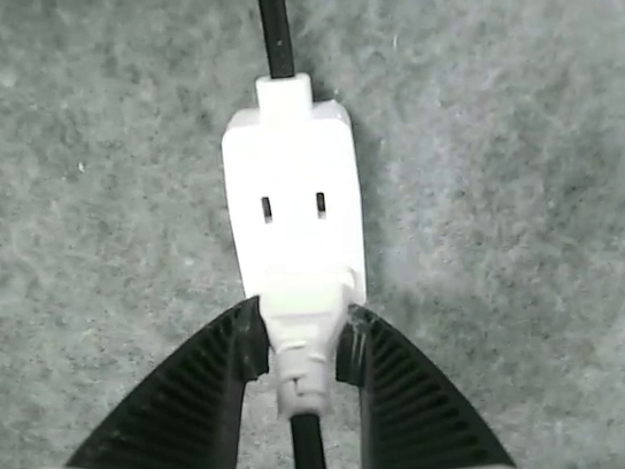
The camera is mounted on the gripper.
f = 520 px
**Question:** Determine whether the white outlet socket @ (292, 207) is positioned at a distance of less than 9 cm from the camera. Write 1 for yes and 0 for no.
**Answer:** 0

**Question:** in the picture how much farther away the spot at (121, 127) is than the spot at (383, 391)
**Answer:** 3.0 cm.

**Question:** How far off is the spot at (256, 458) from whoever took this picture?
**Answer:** 17.5 cm.

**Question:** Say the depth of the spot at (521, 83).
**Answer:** 11.8 cm.

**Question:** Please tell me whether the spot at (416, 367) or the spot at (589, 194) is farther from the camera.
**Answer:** The spot at (589, 194).

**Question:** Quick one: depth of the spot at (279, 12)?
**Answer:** 10.9 cm.

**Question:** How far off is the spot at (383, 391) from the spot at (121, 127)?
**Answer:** 8.6 cm.

